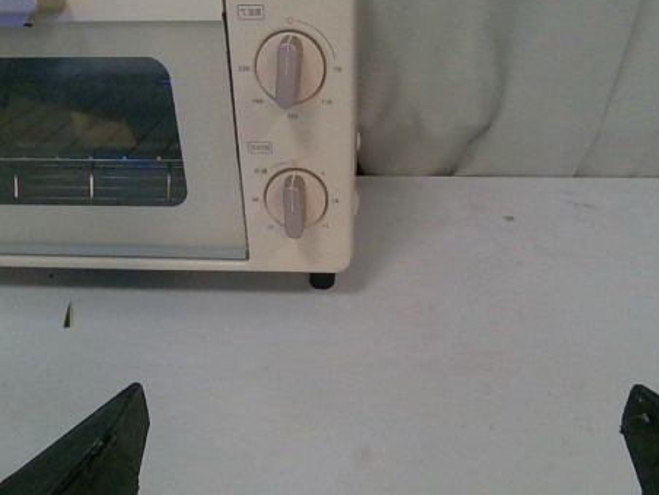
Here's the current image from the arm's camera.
Depth to the surface at column 311, row 330, please. Use mm.
352 mm

Hey, which is nearer the camera, the surface at column 656, row 219 or the surface at column 184, row 342?
the surface at column 184, row 342

Locate the pale curtain with one point.
column 560, row 43

